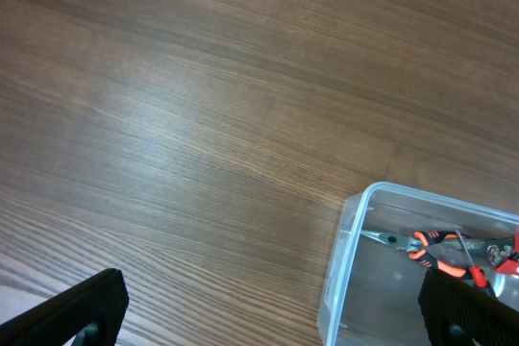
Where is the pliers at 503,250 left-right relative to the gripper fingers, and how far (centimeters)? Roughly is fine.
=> 26cm to the right
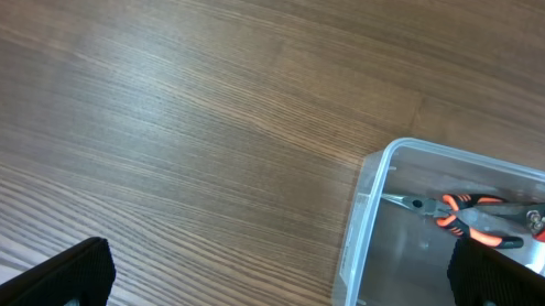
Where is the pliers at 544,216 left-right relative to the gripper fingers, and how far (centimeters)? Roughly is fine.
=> 26cm to the right
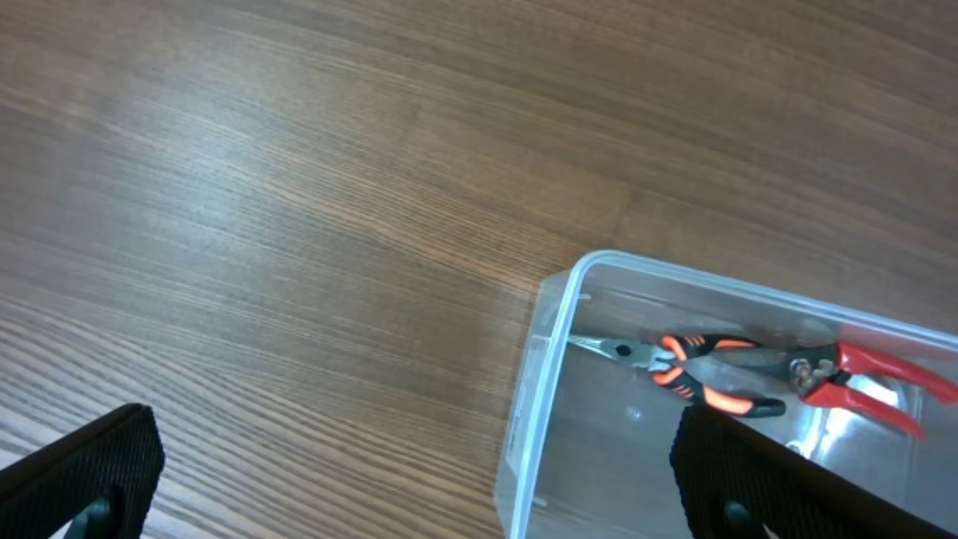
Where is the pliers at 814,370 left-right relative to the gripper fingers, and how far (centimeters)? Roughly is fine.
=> 26cm to the right
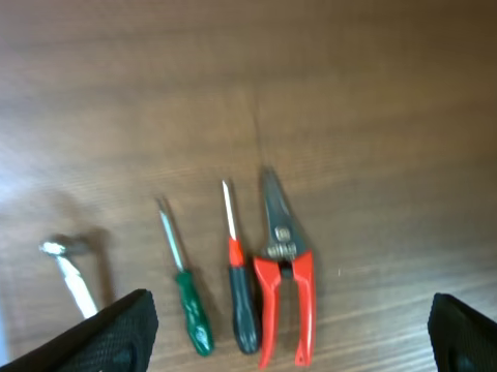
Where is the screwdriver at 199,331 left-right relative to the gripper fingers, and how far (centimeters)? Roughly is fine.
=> 8cm to the left
